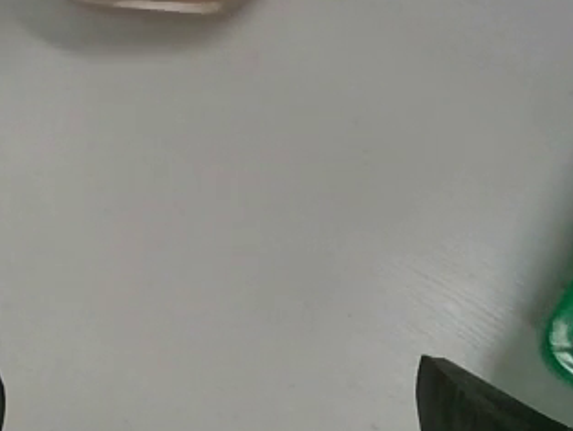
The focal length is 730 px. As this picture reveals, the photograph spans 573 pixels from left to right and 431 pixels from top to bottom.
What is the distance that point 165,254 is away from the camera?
0.385 m

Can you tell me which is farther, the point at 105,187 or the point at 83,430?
the point at 105,187

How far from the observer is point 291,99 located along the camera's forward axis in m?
0.408

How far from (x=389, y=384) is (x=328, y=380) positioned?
1.16 inches

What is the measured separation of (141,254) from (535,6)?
25.3 centimetres

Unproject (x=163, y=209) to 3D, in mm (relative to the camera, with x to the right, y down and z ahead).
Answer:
(-67, -3, 393)

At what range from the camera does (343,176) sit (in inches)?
15.40

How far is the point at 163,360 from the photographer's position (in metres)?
0.367

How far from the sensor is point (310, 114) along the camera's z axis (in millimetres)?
404

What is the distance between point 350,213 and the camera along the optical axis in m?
0.384

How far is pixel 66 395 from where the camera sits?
1.194 feet

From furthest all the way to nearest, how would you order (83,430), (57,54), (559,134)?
(57,54) → (559,134) → (83,430)

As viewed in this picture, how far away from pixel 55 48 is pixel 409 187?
222 millimetres

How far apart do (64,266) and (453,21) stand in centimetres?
25.2

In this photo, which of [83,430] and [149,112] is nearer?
[83,430]

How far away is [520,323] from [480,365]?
0.028 m

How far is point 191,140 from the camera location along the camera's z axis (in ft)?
1.329

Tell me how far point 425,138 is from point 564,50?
0.089m

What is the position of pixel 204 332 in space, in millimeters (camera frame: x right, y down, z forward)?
(-43, 61, 370)

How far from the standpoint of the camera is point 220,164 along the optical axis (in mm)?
399

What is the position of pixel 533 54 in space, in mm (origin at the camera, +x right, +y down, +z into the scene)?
(131, -85, 406)

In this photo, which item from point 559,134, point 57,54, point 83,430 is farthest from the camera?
point 57,54
